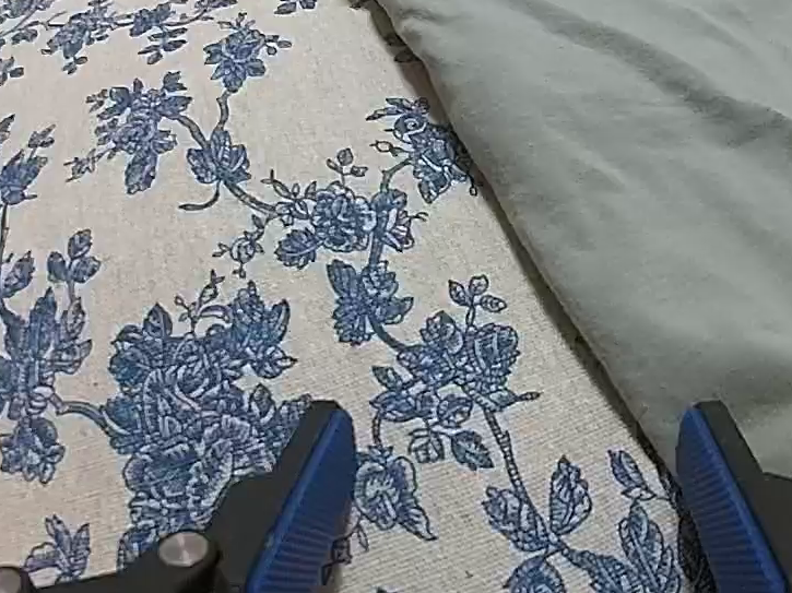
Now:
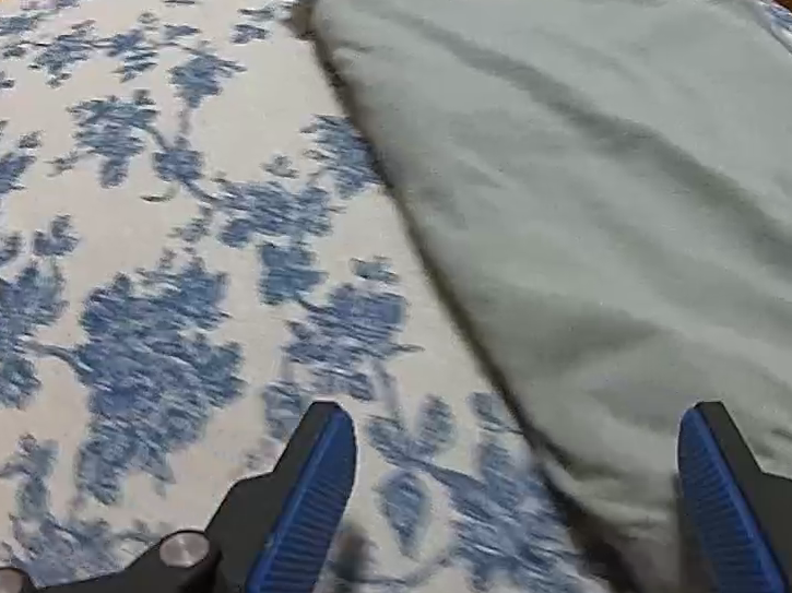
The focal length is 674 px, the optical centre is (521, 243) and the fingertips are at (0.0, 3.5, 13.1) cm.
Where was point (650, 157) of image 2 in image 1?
[780, 146]
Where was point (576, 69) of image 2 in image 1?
[673, 38]
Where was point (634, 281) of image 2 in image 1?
[773, 290]
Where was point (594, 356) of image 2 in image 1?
[732, 375]
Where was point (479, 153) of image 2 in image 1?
[586, 142]
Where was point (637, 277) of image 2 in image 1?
[777, 287]
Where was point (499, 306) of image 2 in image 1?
[622, 326]
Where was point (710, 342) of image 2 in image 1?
out of view
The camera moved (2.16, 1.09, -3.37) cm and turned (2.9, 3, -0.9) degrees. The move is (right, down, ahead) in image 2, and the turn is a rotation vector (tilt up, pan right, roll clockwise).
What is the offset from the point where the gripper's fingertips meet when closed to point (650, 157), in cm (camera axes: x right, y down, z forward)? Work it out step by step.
Match in image 1: (780, 146)
Lens distortion: too large to triangulate
Depth by eye ≈ 22.2 cm
Right of the camera = (x − centre x) × depth / focal length = (650 − 521) × 22.2 / 674 = 4.2 cm
Down from the camera = (y − centre y) × depth / focal length = (157 − 243) × 22.2 / 674 = -2.8 cm
Offset = (right, down, depth) − fingertips = (4.2, -2.8, 22.2) − (0.0, 3.5, 13.1) = (4.2, -6.3, 9.1) cm
Between the fingers? no
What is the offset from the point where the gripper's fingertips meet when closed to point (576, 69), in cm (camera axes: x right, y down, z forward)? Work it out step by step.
Match in image 1: (673, 38)
Lens distortion: too large to triangulate
Depth by eye ≈ 24.6 cm
Right of the camera ≈ 2.1 cm
Down from the camera ≈ -6.5 cm
Offset = (right, down, depth) − fingertips = (2.1, -6.5, 24.6) − (0.0, 3.5, 13.1) = (2.1, -10.0, 11.5) cm
Between the fingers? no
